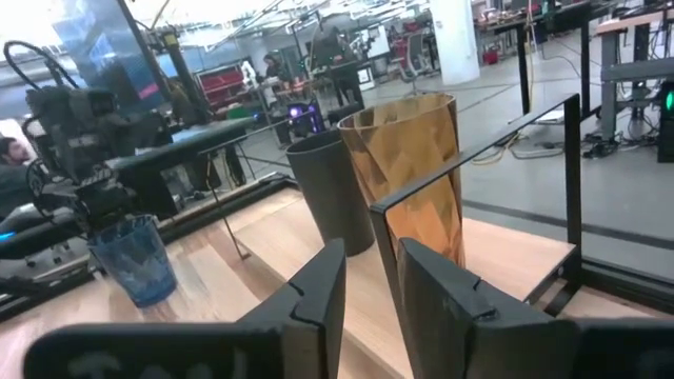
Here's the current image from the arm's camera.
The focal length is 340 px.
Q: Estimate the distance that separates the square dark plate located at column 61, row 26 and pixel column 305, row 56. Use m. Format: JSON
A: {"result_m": null}
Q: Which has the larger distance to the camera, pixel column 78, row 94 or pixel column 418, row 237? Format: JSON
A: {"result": "pixel column 78, row 94"}
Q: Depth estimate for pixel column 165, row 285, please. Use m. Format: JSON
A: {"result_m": 0.504}
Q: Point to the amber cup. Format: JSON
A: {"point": [411, 167]}
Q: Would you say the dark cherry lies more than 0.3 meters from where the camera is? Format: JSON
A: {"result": null}
